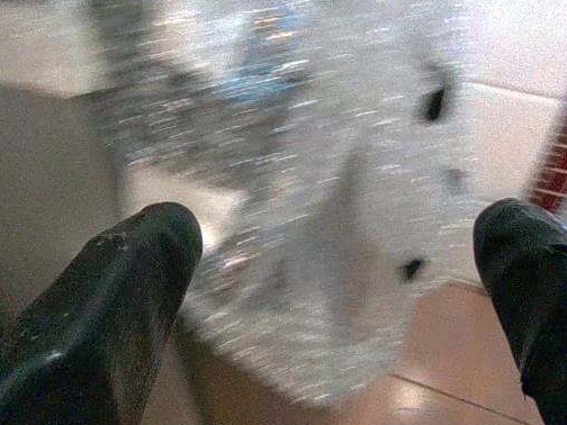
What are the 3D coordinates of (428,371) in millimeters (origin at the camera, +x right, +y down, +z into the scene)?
(279, 307, 875)

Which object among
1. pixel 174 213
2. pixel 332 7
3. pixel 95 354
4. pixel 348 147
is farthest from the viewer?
pixel 348 147

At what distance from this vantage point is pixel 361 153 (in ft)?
0.687

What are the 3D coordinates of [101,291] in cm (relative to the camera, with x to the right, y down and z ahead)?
(-2.6, 1.1, 6.7)

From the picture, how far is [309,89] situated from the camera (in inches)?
7.24

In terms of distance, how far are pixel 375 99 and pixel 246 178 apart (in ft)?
0.210

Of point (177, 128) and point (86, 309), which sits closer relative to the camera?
point (86, 309)

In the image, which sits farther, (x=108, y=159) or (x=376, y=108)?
(x=108, y=159)

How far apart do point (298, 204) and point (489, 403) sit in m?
0.819

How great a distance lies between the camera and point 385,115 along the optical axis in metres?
0.198

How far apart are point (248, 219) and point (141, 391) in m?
0.130

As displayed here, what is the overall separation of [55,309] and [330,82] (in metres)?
0.147

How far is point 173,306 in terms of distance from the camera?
0.299 ft

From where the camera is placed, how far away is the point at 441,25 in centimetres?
17.9

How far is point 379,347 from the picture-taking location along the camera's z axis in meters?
0.345

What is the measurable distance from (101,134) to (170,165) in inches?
1.64

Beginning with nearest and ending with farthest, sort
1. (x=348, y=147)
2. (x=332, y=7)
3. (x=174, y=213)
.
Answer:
(x=174, y=213)
(x=332, y=7)
(x=348, y=147)

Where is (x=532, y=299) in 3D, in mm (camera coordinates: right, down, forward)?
(42, 15, 75)

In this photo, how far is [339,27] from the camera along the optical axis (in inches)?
6.85

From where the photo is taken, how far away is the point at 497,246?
0.090 metres

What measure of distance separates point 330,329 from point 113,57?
0.673ft

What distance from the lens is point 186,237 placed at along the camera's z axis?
97 millimetres
